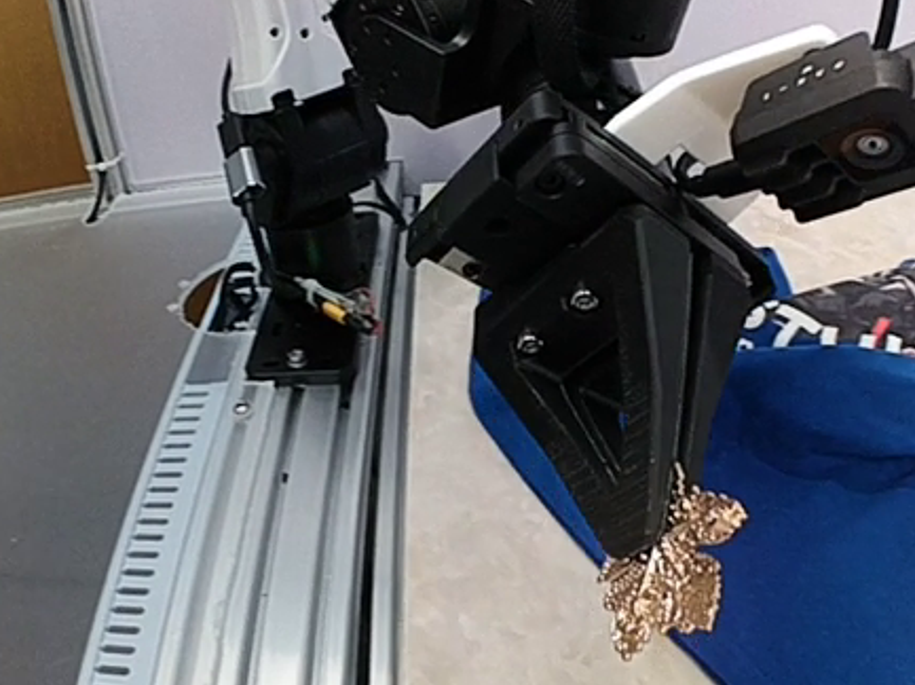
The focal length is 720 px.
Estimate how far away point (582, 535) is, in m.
0.334
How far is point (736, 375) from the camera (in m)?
0.366
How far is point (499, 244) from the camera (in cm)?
18.9
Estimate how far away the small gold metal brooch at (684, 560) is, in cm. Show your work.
Real span ~ 3.9 cm
Opposite edges: (617, 648), (732, 499)
Apparent span = sqrt((732 - 617)**2 + (648 - 499)**2) = 188 px
Distance = focal length * real span / apparent span = 720 * 3.9 / 188 = 14.9 cm
